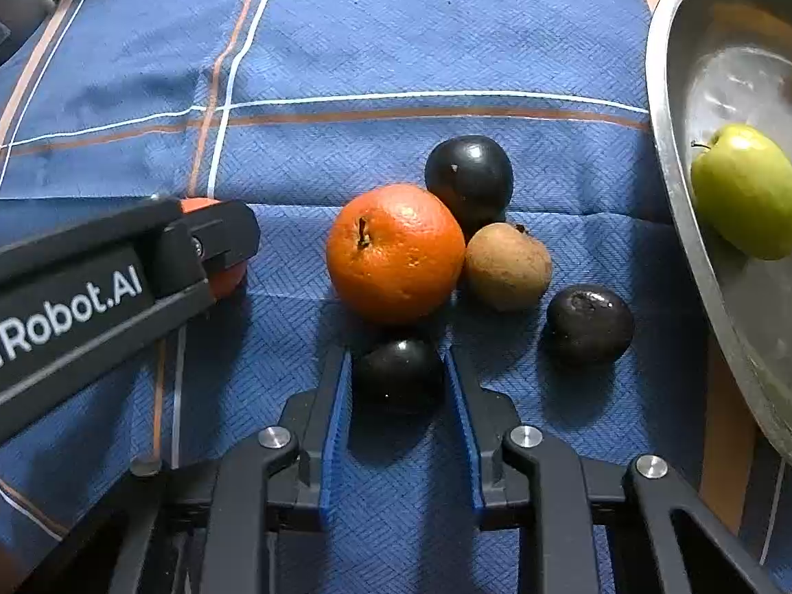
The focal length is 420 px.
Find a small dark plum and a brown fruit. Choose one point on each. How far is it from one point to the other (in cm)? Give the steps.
Small dark plum: pixel (399, 375), depth ≈ 11.2 cm
Brown fruit: pixel (506, 266), depth ≈ 11.2 cm
Gap in the image plane ≈ 4.2 cm
Depth gap = 11.2 - 11.2 = 0.0 cm
Distance = √(gap in the image plane² + depth gap²) = √(4.2² + 0.0²) = 4.2 cm
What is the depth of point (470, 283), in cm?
12.1
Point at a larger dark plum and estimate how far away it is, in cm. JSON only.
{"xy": [467, 180], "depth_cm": 12.1}
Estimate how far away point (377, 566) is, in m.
0.112
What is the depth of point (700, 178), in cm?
11.1
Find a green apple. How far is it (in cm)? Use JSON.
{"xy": [746, 189], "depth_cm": 9.5}
